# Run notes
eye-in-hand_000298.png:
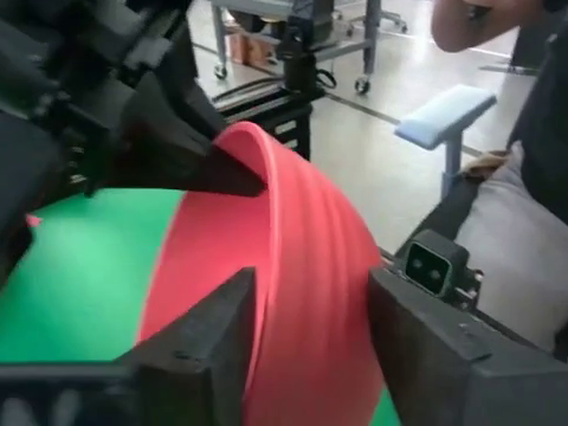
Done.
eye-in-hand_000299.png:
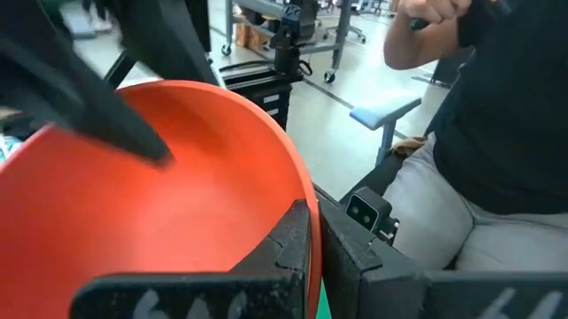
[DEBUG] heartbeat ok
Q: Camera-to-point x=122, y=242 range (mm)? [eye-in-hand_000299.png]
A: Estimated at 155 mm.
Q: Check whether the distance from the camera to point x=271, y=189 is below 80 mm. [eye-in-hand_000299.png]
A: Nope
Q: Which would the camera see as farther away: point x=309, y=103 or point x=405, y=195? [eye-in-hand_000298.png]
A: Point x=405, y=195 is further away.
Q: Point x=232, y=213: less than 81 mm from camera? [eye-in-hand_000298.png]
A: Nope
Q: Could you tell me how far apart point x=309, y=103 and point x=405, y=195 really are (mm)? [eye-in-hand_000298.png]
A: Estimated: 1358 mm.
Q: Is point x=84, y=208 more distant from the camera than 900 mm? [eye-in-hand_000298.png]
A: Nope
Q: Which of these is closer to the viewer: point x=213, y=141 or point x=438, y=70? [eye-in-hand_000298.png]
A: Should be point x=213, y=141.
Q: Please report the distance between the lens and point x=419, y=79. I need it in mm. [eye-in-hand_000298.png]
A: I'd say 3241 mm.
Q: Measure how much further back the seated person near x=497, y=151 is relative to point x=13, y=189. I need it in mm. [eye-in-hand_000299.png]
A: Just about 480 mm.
